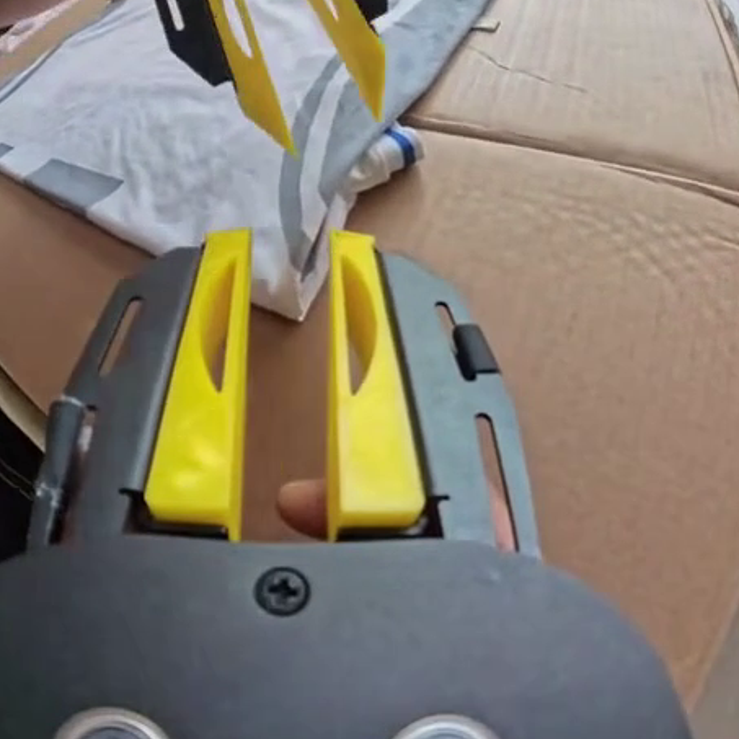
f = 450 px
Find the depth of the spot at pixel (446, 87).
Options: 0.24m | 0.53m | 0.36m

0.36m

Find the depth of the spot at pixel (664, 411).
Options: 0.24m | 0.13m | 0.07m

0.24m

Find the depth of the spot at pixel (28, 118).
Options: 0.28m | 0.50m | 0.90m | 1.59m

0.50m

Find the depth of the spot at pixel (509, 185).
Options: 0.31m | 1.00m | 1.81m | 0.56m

0.31m

